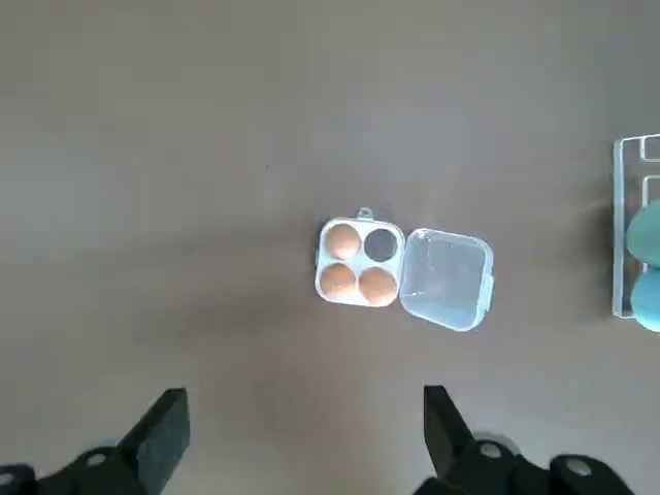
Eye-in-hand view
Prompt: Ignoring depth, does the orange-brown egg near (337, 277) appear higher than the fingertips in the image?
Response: Yes.

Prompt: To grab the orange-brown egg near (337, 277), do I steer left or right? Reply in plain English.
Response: Should be right.

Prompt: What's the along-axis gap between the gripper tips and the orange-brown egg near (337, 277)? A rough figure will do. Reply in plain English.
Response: The orange-brown egg near (337, 277): 312 mm.

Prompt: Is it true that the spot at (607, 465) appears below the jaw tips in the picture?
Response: Yes.

